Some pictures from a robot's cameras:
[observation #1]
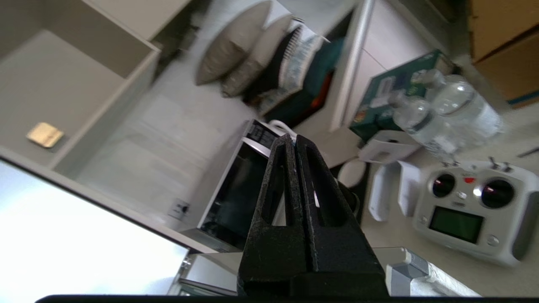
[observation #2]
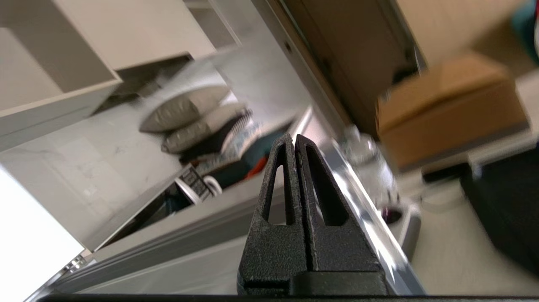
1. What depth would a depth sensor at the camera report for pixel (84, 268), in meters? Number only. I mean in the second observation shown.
0.531
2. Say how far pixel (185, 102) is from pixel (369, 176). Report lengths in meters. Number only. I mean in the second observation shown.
1.340
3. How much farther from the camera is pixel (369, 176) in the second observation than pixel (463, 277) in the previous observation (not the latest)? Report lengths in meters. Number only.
0.228
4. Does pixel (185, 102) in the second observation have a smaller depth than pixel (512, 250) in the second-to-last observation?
no
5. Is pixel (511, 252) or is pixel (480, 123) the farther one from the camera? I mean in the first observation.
pixel (480, 123)
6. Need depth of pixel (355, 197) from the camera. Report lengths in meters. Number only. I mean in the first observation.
0.771
